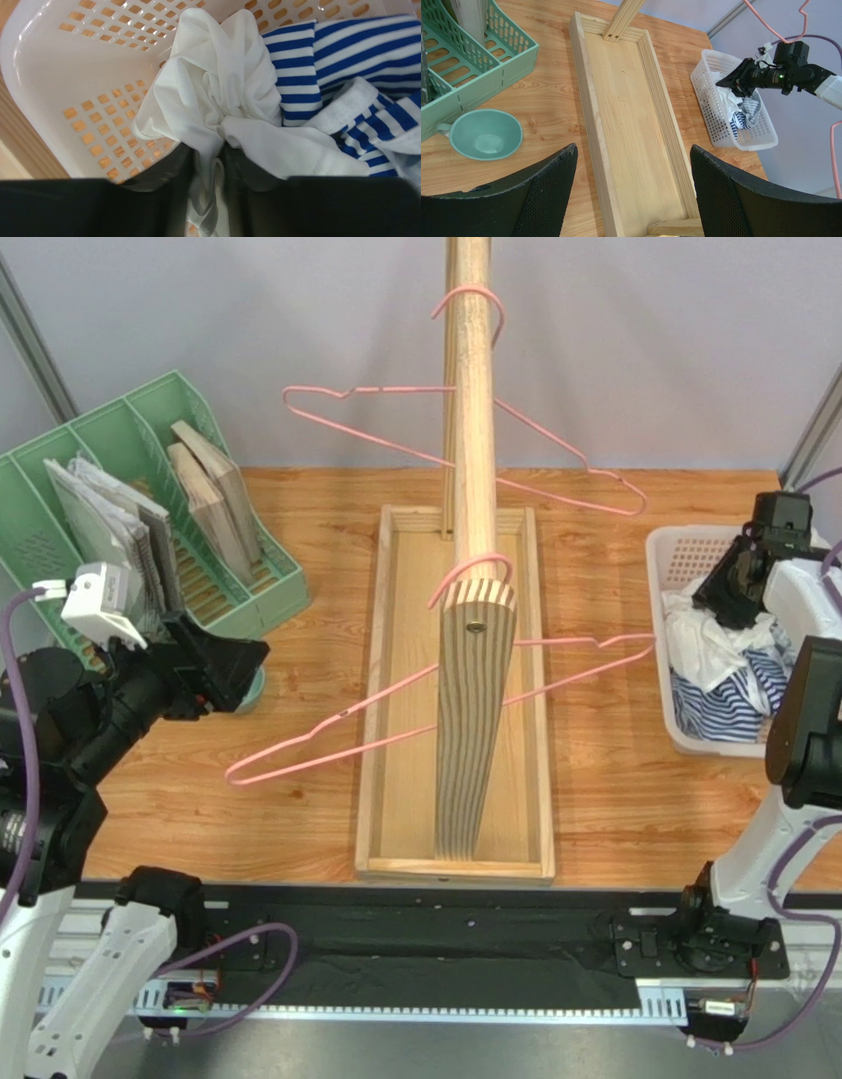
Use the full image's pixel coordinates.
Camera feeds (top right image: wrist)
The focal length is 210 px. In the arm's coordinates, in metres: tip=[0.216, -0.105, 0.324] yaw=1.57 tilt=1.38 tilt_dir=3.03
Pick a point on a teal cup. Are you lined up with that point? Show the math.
Teal cup: at (485, 134)
Where the gripper would land, going straight down: (548, 198)
Error right in the picture ~ -0.128 m
Error up in the picture ~ 0.096 m
Picture right, in the arm's axes = (cos(yaw), sin(yaw)) = (cos(1.57), sin(1.57)) = (0.001, 1.000)
Picture up, in the arm's axes = (-sin(yaw), cos(yaw)) = (-1.000, 0.001)
Move = error right * picture right + error up * picture up = -0.128 * (0.001, 1.000) + 0.096 * (-1.000, 0.001) = (-0.096, -0.128) m
New position = tip + move = (0.216, -0.105) + (-0.096, -0.128) = (0.120, -0.233) m
Length of the move = sqrt((-0.096)**2 + (-0.128)**2) = 0.160 m
Lined up (within 0.02 m)? 0.160 >= 0.02, so no
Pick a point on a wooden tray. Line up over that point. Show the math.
Wooden tray: at (628, 109)
Where the gripper would land, going straight down: (548, 198)
Error right in the picture ~ 0.159 m
Error up in the picture ~ 0.237 m
Picture right, in the arm's axes = (cos(yaw), sin(yaw)) = (cos(1.57), sin(1.57)) = (0.001, 1.000)
Picture up, in the arm's axes = (-sin(yaw), cos(yaw)) = (-1.000, 0.001)
Move = error right * picture right + error up * picture up = 0.159 * (0.001, 1.000) + 0.237 * (-1.000, 0.001) = (-0.237, 0.159) m
New position = tip + move = (0.216, -0.105) + (-0.237, 0.159) = (-0.021, 0.054) m
Length of the move = sqrt((-0.237)**2 + 0.159**2) = 0.285 m
Lined up to begin with (within 0.02 m)? 0.285 >= 0.02, so no
